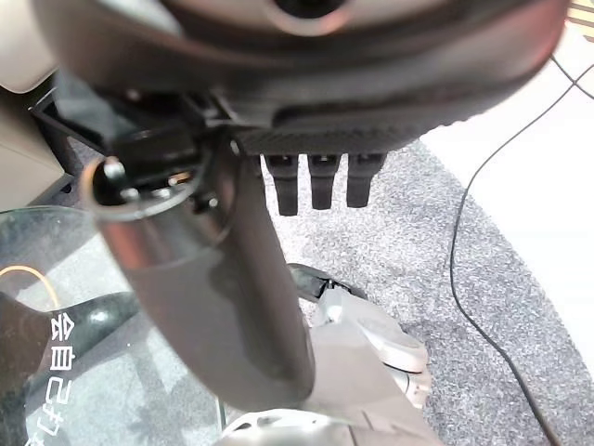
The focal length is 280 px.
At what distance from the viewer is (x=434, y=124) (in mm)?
60

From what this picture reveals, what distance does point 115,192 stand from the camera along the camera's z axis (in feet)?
0.188

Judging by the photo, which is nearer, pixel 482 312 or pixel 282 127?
pixel 282 127

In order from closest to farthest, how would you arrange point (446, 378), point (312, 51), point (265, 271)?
1. point (312, 51)
2. point (265, 271)
3. point (446, 378)

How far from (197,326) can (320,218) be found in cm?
54.8

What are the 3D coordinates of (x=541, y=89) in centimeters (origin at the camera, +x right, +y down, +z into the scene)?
(51.5, -29.9, 58.2)

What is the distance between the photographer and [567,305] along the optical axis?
49.6 cm

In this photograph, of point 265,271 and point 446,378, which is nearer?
point 265,271

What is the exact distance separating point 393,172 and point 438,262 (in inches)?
8.18

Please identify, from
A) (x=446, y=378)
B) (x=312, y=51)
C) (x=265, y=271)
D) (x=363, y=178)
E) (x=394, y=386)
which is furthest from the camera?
(x=446, y=378)

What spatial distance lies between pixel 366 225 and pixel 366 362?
1.457 feet

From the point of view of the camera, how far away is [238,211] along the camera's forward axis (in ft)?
0.206

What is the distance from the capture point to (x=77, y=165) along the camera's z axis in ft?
2.344

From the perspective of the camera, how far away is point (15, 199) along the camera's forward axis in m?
0.589

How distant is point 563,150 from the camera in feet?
1.806

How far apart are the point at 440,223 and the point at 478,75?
57.9cm

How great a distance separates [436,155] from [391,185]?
113mm

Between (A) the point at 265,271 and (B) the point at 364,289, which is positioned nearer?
(A) the point at 265,271

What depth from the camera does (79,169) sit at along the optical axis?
28.10 inches

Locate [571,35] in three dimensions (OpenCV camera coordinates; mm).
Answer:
(598, -426, 589)

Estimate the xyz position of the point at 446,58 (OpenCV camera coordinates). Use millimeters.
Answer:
(25, -28, 45)

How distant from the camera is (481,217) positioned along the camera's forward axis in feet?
1.815

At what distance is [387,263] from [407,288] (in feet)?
0.200
